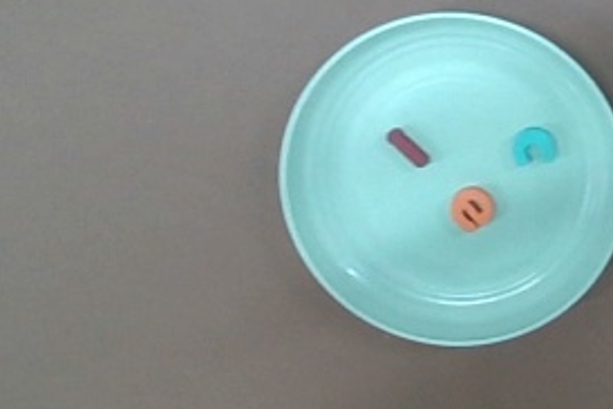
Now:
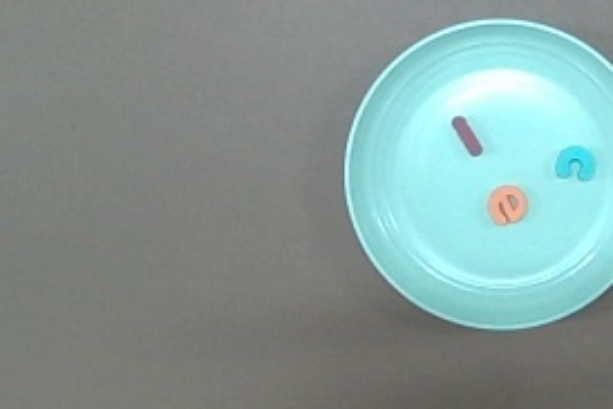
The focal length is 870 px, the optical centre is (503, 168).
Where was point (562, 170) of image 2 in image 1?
[521, 158]
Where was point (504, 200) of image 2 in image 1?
[467, 205]
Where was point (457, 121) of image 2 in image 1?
[393, 134]
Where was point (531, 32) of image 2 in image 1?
[442, 22]
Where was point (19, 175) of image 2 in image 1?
out of view
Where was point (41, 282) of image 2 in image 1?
[26, 399]
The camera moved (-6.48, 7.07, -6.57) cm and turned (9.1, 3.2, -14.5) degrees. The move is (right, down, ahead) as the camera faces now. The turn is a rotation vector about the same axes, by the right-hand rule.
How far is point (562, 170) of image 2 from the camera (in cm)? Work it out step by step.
Match in image 1: (521, 158)
Lens distortion: small
Without the rotation = (521, 158) rotated by (-9.1, -3.2, 14.5) degrees = (457, 294)
Parallax in y = 294 - 170 = 124 px
Pixels from centre = 294 - 168 = 126 px
Depth = (focal length * move down - pixels from centre * move ahead) / parallax = (870 * 7.07 - 126 * (-6.57)) / 124 = (6150.9 - (-827.82)) / 124 = 6978.72 / 124 = 56.3 cm
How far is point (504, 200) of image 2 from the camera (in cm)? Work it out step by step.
Match in image 1: (467, 205)
Lens distortion: small
Without the rotation = (467, 205) rotated by (-9.1, -3.2, 14.5) degrees = (391, 328)
Parallax in y = 328 - 200 = 128 px
Pixels from centre = 328 - 168 = 160 px
Depth = (focal length * move down - pixels from centre * move ahead) / parallax = (870 * 7.07 - 160 * (-6.57)) / 128 = (6150.9 - (-1051.2)) / 128 = 7202.1 / 128 = 56.3 cm
